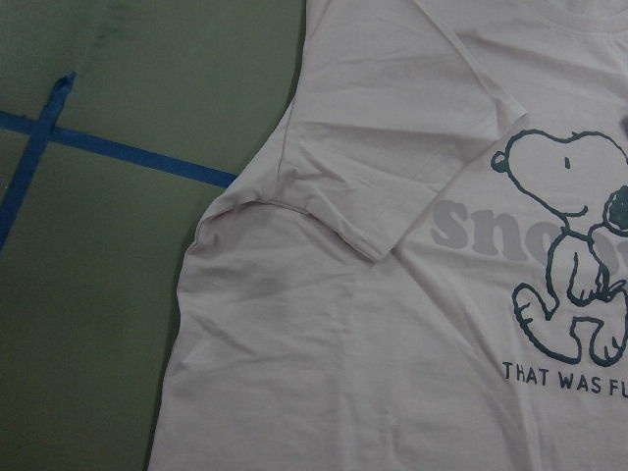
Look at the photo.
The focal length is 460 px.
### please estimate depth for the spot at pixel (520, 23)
The spot at pixel (520, 23) sits about 354 mm away.

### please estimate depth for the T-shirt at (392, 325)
The T-shirt at (392, 325) sits about 278 mm away.

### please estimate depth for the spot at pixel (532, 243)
The spot at pixel (532, 243) sits about 308 mm away.

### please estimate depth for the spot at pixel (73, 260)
The spot at pixel (73, 260) sits about 253 mm away.

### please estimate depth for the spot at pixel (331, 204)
The spot at pixel (331, 204) sits about 286 mm away.

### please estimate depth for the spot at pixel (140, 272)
The spot at pixel (140, 272) sits about 258 mm away.

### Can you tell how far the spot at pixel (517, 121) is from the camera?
It's 331 mm away.

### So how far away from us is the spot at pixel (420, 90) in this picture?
The spot at pixel (420, 90) sits about 322 mm away.

